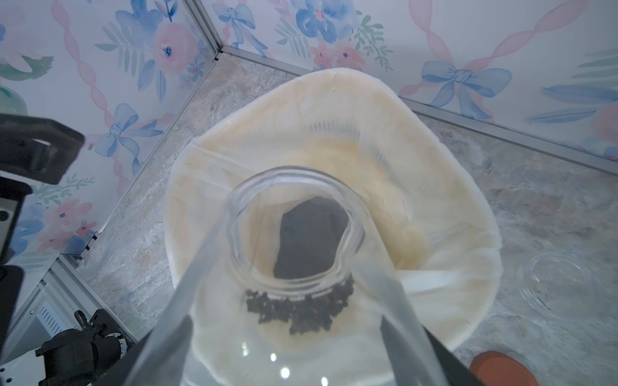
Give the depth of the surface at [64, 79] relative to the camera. approximately 45.6 cm
